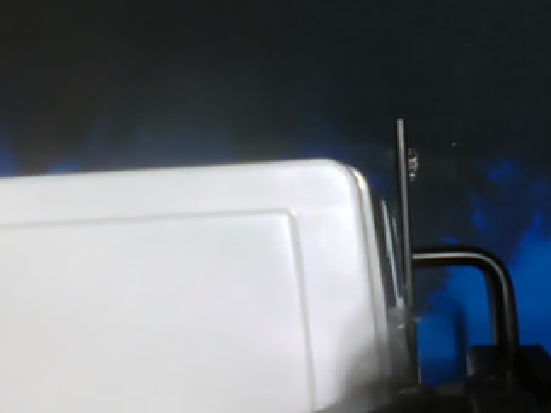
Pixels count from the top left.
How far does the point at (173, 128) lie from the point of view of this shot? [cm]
Approx. 38.5 cm.

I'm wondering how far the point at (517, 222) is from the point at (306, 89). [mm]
Approx. 120 mm.

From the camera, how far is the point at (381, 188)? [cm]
Approx. 36.6 cm.

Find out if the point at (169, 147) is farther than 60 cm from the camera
No.

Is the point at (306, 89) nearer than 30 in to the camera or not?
Yes.

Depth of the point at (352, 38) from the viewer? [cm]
Approx. 37.1 cm.

